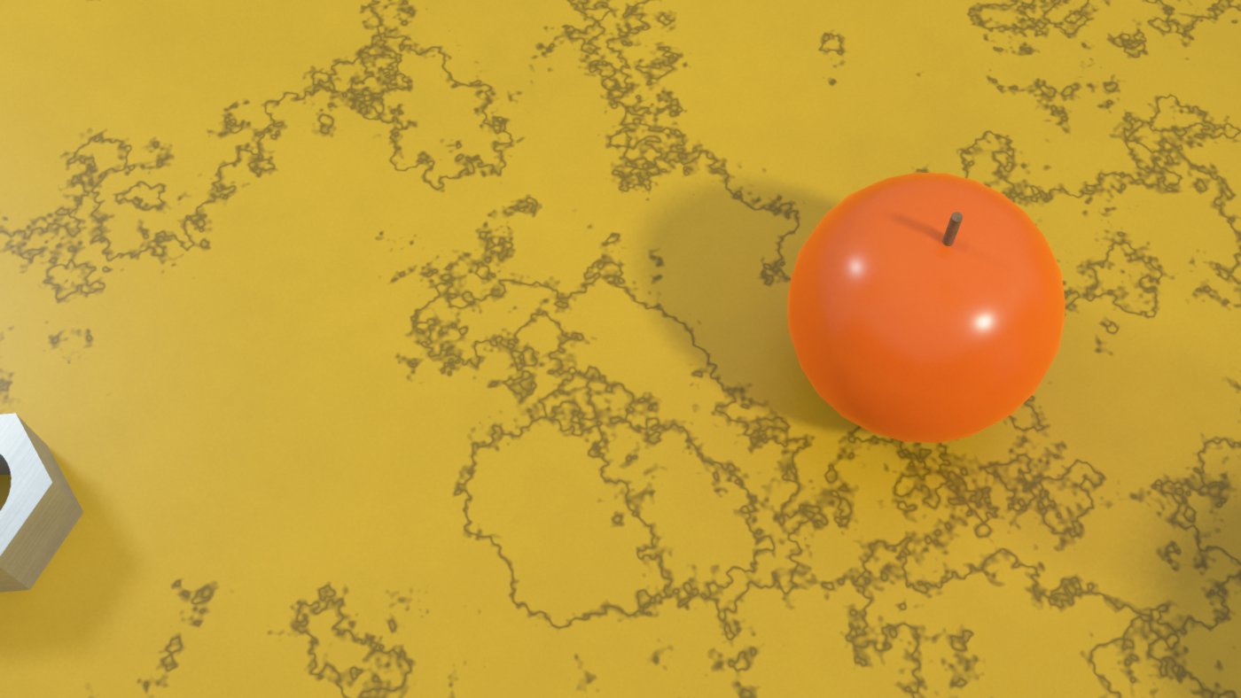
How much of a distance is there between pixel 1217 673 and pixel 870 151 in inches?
6.50

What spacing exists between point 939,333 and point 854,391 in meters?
0.03

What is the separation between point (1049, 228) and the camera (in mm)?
374

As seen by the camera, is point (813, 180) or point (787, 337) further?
point (813, 180)

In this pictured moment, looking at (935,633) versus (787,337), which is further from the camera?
(787,337)

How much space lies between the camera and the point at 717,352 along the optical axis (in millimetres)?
358

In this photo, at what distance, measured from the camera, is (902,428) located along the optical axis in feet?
1.03

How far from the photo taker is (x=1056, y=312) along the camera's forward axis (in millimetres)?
309

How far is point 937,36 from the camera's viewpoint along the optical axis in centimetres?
40.6

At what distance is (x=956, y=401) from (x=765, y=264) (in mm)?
83

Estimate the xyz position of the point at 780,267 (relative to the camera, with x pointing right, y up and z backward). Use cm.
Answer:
(4.4, 2.2, -36.9)

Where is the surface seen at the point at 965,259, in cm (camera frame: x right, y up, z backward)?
(7.7, 2.0, -30.0)

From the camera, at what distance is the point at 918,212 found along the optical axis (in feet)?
1.01

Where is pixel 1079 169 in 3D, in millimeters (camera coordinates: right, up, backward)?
(130, 51, -383)

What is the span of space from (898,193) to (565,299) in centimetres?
9.8

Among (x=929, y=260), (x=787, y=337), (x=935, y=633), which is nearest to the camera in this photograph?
(x=929, y=260)

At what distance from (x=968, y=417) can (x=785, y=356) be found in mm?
61

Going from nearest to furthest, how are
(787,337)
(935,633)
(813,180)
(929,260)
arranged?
(929,260) < (935,633) < (787,337) < (813,180)

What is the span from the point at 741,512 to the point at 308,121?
6.79 inches

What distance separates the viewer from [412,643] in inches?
12.71

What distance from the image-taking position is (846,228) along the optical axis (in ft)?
1.02

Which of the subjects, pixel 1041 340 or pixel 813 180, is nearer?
pixel 1041 340

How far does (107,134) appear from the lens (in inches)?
15.53
